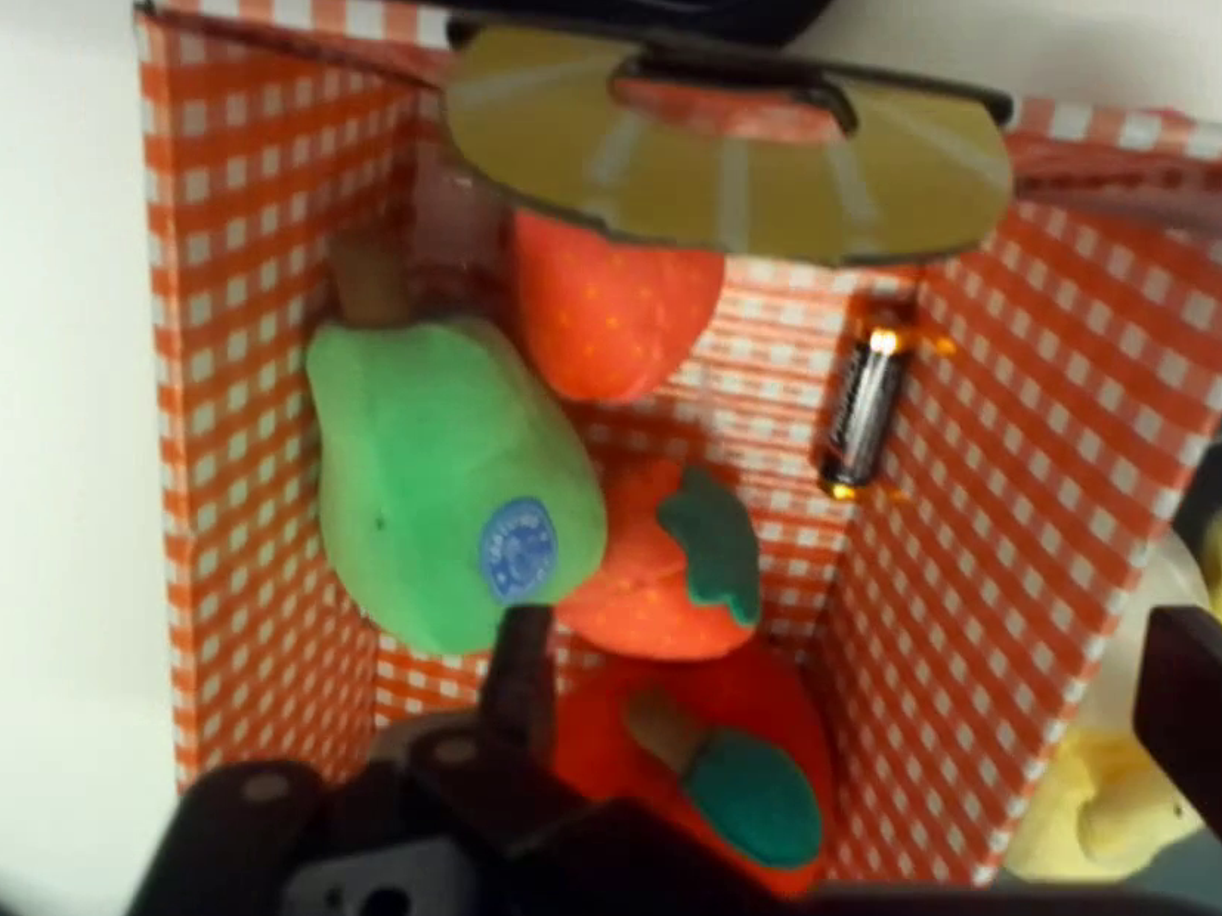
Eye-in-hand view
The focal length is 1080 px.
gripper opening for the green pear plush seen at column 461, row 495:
5.9 centimetres
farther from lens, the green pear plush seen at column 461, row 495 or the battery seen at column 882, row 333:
the battery
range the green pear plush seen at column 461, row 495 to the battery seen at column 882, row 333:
11.2 centimetres
